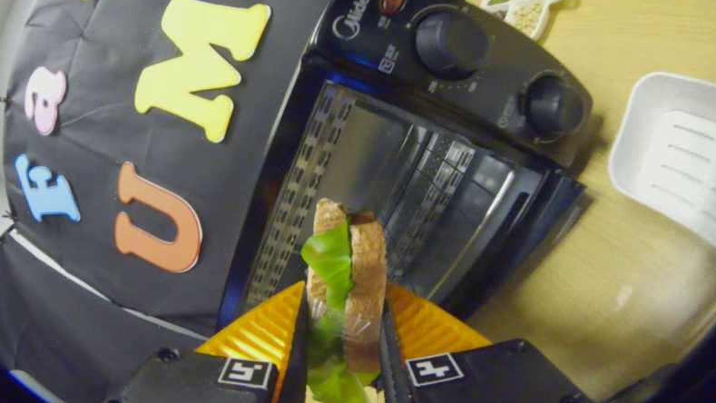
- Distance of point (138, 193) relative to the sandwich @ (346, 286)? Answer in cm. Reply in plain English.
- The distance is about 80.5 centimeters.
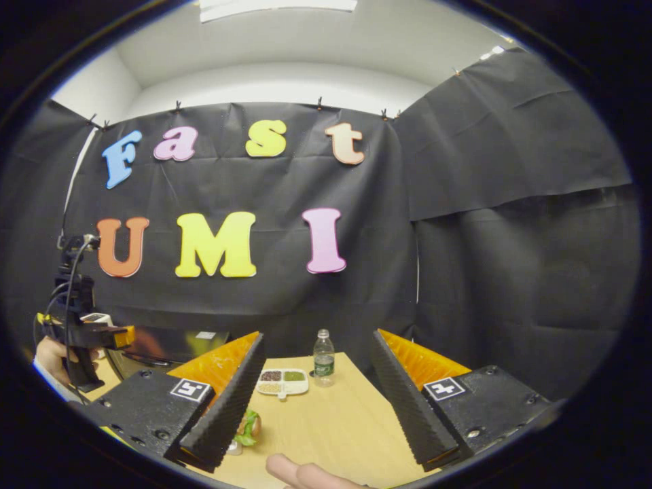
- Distance of the divided dish @ (281, 382) relative to the bottle @ (322, 367)? Answer in cm. Reply in plain English.
- The distance is about 15.3 centimeters.
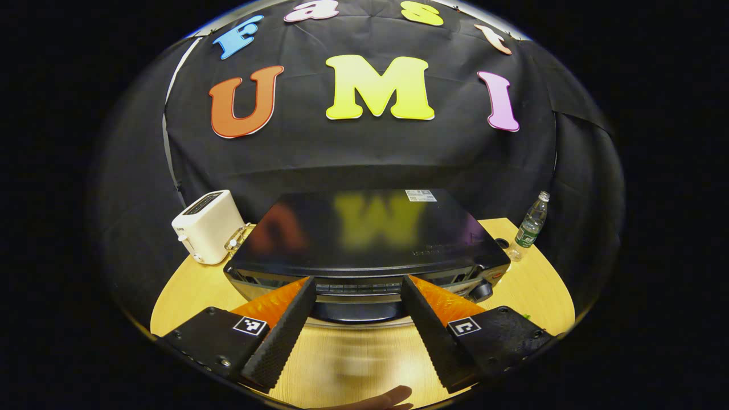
- Distance of the black electric oven @ (365, 234) relative to point (297, 120)? Answer in cm. Reply in plain English.
- The distance is about 48.0 centimeters.
